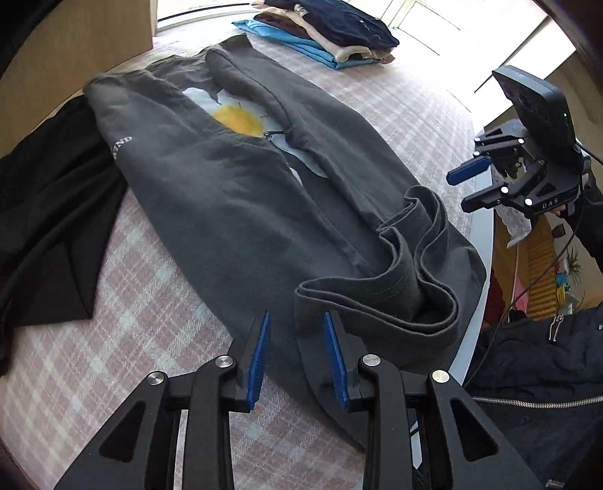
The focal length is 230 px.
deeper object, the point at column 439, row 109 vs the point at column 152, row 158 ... The point at column 439, row 109
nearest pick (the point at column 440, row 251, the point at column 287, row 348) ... The point at column 287, row 348
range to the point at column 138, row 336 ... 0.115 m
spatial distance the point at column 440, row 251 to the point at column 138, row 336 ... 0.248 m
